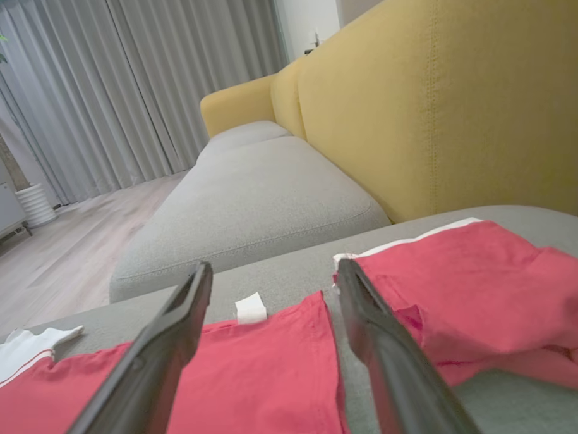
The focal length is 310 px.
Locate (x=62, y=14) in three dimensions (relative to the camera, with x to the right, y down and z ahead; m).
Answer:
(-2.169, -1.941, 2.933)

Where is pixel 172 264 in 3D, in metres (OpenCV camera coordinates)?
(-0.210, 0.085, 0.541)

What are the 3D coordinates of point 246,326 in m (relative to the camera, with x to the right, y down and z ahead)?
(-0.036, 0.092, 0.253)

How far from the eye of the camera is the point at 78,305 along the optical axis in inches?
46.53

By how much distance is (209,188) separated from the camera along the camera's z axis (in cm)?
83.4

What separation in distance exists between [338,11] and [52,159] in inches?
131.70

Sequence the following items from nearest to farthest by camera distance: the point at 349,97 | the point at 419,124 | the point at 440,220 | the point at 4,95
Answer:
the point at 440,220 → the point at 419,124 → the point at 349,97 → the point at 4,95

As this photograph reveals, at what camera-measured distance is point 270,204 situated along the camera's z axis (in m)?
0.622

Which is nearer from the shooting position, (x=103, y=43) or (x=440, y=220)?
(x=440, y=220)

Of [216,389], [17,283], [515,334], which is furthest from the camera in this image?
[17,283]

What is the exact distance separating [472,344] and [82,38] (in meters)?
3.997

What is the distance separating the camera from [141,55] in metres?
3.155

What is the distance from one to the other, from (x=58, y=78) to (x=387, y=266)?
3997 mm

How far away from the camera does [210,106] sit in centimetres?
267.2

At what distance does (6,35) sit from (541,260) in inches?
171.71

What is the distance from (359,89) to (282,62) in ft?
9.835

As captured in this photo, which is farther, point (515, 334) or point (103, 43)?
point (103, 43)

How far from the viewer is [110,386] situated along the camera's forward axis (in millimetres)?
58

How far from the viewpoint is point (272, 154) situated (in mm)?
1090

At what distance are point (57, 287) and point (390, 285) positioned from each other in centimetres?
168.5

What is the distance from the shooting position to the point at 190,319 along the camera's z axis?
0.080 meters

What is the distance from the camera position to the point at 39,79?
3065 millimetres
